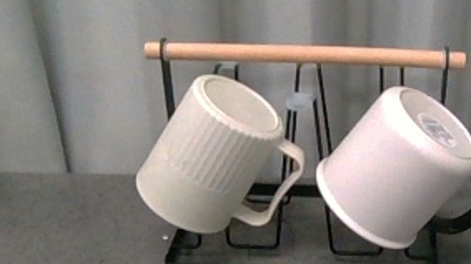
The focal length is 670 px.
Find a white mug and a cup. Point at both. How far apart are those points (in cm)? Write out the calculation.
White mug: at (410, 153), depth: about 44.7 cm
Cup: at (213, 148), depth: about 46.6 cm
Difference across the image: about 13.5 cm
Depth difference = 46.6 - 44.7 = 1.9 cm
Distance = sqrt(difference across the image^2 + depth difference^2) = sqrt(13.5^2 + 1.9^2) = 13.6 cm
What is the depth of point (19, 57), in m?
0.632
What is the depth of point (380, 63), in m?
0.508
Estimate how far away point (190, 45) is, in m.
0.521
